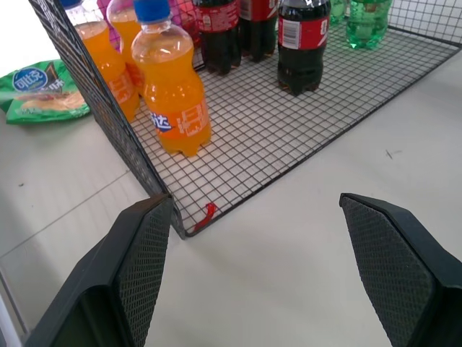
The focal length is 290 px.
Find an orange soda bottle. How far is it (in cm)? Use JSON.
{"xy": [172, 86], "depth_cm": 26.5}
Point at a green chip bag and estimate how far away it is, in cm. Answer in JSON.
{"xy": [40, 92], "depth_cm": 43.0}
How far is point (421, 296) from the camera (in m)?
0.062
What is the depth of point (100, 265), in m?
0.063
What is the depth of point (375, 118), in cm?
33.2
